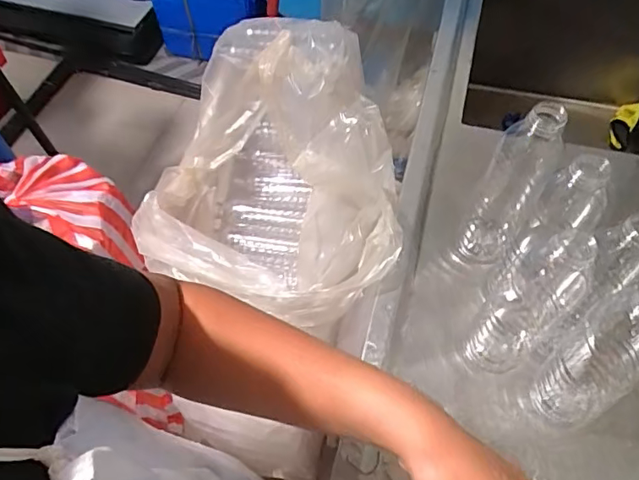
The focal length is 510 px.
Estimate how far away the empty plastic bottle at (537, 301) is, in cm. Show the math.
Edges: (594, 234), (466, 365)
True size: about 16.4 cm
Size in pixels = sqrt((594 - 466)^2 + (365 - 234)^2) = 183 px
Distance = focal length * true size / size in pixels = 510 * 16.4 / 183 = 45.7 cm
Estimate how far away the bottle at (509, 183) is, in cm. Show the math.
Edges: (553, 102), (472, 264)
True size: about 18.5 cm
Size in pixels = sqrt((553 - 472)^2 + (264 - 102)^2) = 181 px
Distance = focal length * true size / size in pixels = 510 * 18.5 / 181 = 52.1 cm
